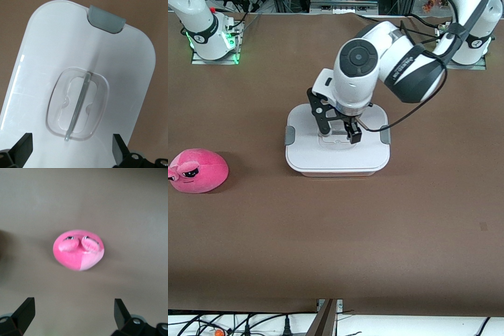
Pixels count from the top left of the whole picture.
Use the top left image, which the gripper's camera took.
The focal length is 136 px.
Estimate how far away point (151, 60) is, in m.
0.26
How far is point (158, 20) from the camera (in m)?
0.38
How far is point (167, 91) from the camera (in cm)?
42.4
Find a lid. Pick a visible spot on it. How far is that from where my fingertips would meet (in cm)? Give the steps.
Where the fingertips would meet: at (73, 136), depth ≈ 16.4 cm
Lid: at (38, 63), depth ≈ 22.6 cm
Forward = object depth − fingertip depth = 22.6 − 16.4 = 6.2 cm
Right of the fingertips ≈ -6.2 cm
Down from the fingertips ≈ -10.0 cm
Total distance = √(forward² + right² + down²) = √(6.2² + (-6.2)² + (-10.0)²) = 13.3 cm
